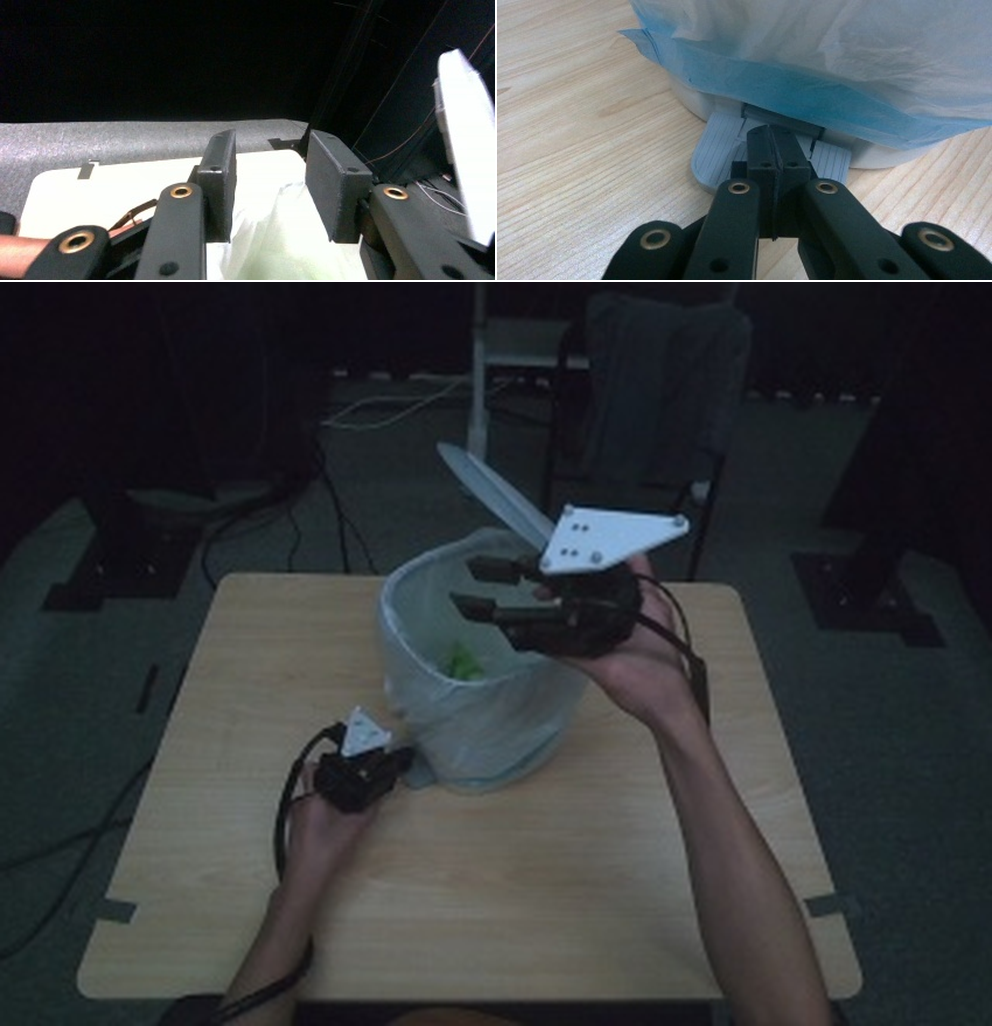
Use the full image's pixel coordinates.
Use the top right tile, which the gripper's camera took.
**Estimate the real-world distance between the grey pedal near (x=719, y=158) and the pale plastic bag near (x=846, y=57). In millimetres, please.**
~57 mm

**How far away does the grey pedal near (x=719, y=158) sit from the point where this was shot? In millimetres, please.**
Roughly 100 mm.

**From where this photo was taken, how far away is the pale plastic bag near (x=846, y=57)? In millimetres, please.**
It's 68 mm away.

